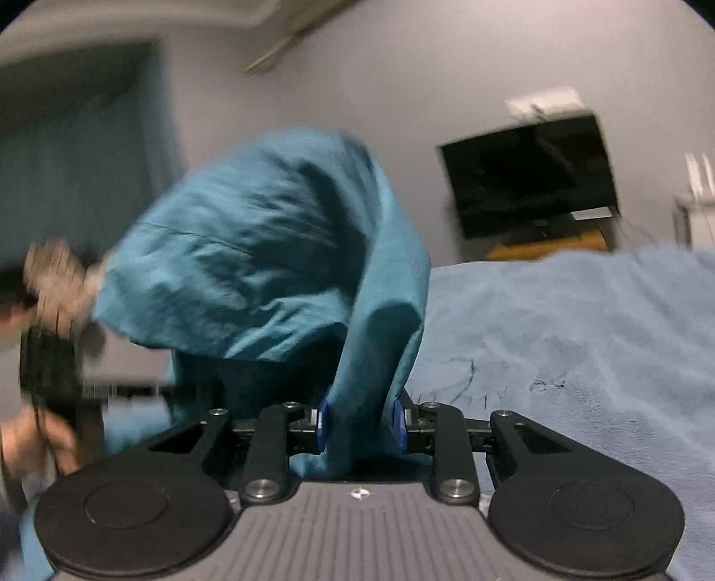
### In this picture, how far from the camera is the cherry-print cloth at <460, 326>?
This photo doesn't show any cherry-print cloth.

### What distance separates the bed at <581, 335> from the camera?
12.7 inches

